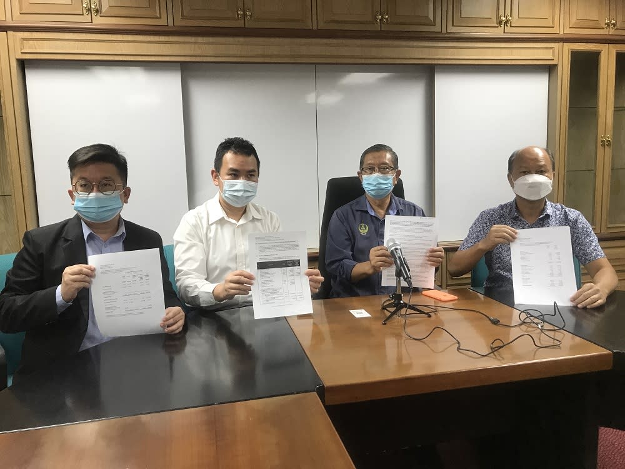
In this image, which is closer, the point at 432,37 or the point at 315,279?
the point at 315,279

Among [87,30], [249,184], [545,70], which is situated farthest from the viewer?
[545,70]

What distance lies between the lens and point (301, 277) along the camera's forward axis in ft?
4.67

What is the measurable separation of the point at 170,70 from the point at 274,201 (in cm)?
104

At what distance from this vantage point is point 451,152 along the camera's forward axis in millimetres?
2971

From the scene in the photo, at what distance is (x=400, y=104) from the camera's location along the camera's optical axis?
2973 mm

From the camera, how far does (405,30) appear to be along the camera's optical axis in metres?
2.71

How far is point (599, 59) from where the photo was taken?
2986 millimetres

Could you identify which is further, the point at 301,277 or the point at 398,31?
the point at 398,31

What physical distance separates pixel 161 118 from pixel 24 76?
2.57 feet

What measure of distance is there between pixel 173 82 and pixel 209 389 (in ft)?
7.19

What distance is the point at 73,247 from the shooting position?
1402 mm

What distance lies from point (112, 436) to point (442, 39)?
9.47 ft

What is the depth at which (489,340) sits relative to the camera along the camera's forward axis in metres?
1.18

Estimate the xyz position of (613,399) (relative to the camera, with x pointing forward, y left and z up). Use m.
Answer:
(1.27, -0.92, -0.50)

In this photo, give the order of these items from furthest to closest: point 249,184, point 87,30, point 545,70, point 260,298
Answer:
point 545,70 → point 87,30 → point 249,184 → point 260,298

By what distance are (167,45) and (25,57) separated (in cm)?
76

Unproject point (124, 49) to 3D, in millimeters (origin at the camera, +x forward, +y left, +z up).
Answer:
(2434, 1099, 1081)

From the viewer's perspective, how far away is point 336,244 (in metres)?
1.96

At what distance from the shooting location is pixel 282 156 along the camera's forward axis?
285cm

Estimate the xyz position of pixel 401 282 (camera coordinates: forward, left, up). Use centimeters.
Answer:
(164, -35, -19)

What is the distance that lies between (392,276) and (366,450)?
0.61m

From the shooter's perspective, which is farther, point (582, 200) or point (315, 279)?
point (582, 200)
